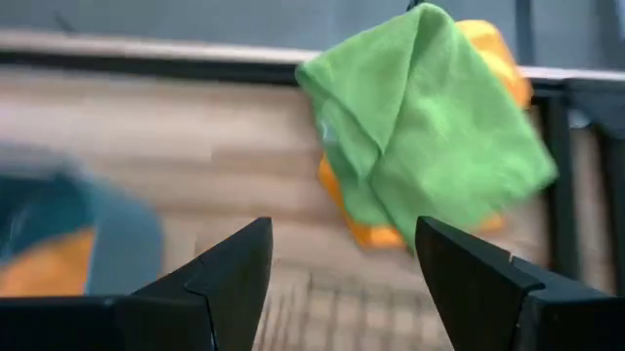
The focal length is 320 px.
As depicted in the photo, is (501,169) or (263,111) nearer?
(501,169)

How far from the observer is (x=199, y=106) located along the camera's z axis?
0.332m

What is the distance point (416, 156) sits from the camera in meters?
0.270

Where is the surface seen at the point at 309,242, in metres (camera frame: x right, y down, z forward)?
(-0.009, 0.062, 0.302)

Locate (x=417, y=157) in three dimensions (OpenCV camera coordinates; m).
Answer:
(0.084, -0.017, 0.270)

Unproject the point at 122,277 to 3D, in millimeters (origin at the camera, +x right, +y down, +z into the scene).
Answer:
(-140, 72, 224)

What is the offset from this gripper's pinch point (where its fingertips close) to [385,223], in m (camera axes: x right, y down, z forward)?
(0.050, 0.024, 0.181)

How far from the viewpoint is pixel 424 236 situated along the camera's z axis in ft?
0.325

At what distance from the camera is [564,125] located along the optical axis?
0.309 metres

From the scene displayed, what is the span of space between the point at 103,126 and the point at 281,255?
0.760ft

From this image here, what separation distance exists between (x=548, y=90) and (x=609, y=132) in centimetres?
6.8

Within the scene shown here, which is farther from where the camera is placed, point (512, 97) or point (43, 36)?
point (43, 36)

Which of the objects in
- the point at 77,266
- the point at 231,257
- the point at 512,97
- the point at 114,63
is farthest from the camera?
the point at 114,63

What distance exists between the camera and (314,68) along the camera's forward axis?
29.6 cm

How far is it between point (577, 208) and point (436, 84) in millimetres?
184

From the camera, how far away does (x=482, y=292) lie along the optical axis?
70mm

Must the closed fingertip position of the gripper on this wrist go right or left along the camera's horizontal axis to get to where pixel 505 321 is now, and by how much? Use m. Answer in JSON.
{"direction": "right", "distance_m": 0.027}

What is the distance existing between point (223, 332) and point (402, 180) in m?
0.230

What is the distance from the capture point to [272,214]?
308 mm

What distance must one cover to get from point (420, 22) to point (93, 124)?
0.335m

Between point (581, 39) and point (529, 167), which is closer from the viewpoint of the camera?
point (529, 167)

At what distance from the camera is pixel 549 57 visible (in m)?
0.337

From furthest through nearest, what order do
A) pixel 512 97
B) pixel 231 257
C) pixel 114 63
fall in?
pixel 114 63 → pixel 512 97 → pixel 231 257

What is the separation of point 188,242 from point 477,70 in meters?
0.309

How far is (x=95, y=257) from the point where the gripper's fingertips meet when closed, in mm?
165

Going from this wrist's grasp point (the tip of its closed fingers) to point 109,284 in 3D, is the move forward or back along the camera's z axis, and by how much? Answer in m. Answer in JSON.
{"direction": "forward", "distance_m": 0.097}

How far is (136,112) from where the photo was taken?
332 mm
